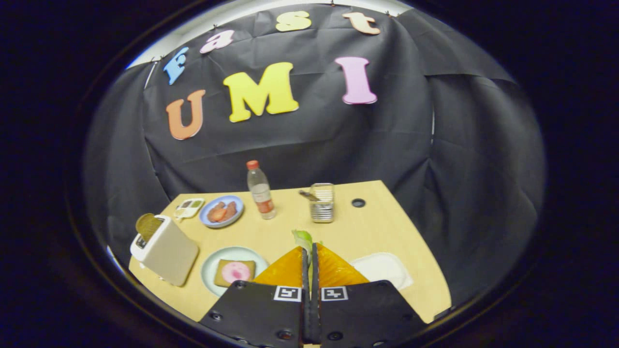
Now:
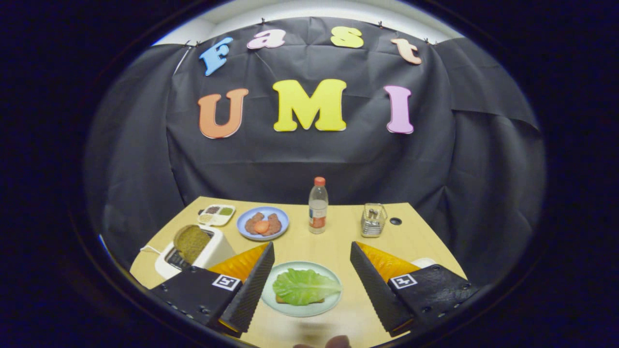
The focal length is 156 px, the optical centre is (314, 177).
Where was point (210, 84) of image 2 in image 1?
[174, 92]
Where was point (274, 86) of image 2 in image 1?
[225, 81]
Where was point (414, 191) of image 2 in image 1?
[393, 167]
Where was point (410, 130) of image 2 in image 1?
[372, 100]
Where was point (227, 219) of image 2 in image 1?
[195, 210]
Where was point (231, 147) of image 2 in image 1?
[198, 144]
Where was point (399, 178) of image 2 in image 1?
[370, 154]
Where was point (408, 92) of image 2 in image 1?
[365, 61]
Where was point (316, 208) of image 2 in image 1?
[256, 192]
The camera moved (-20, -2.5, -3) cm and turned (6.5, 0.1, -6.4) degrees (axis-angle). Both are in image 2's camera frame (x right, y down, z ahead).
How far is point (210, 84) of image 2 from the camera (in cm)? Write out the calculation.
Same point in image 1: (174, 92)
Lens distortion: too large to triangulate
Depth ≈ 60.2 cm
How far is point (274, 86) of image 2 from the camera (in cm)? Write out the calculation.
Same point in image 1: (225, 81)
Lens distortion: too large to triangulate
Depth ≈ 65.8 cm
